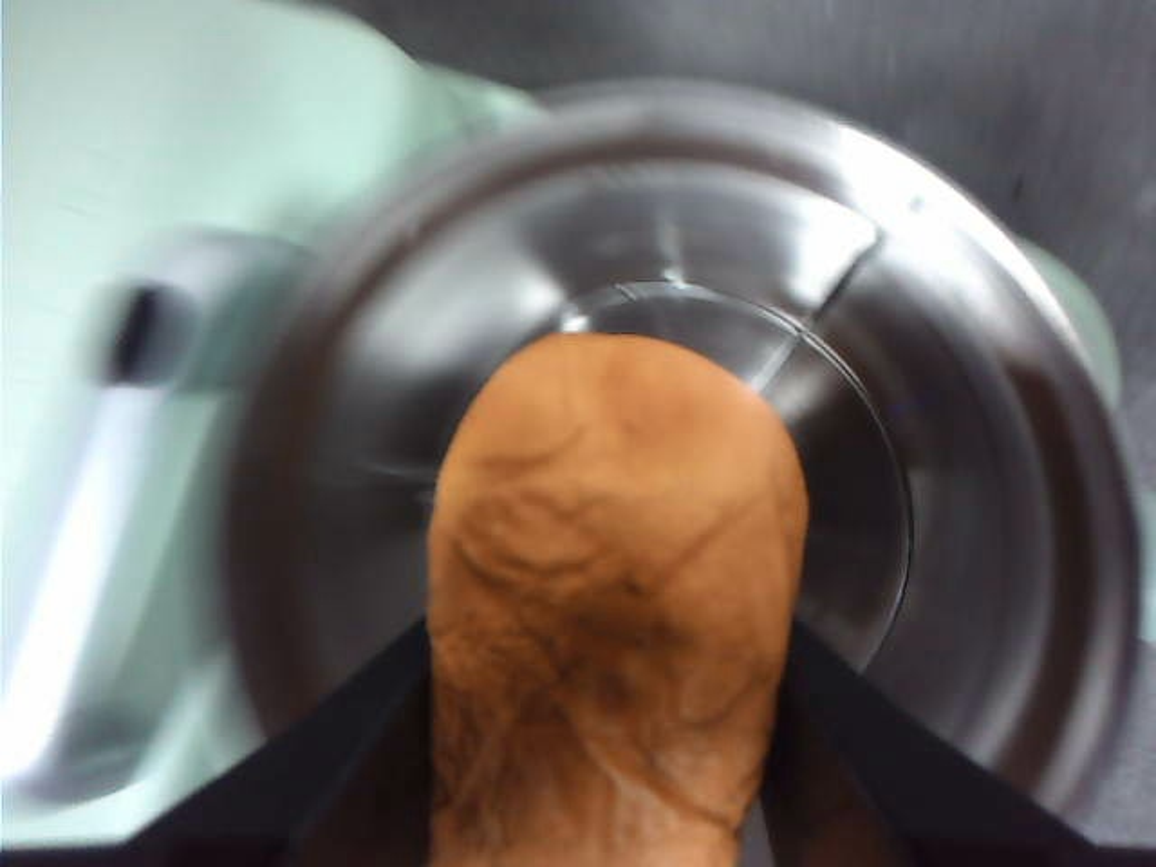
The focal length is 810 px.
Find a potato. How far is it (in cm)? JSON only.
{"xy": [615, 598], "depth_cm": 8.8}
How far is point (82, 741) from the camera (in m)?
0.188
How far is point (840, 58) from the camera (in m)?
0.272
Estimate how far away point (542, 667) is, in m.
0.089
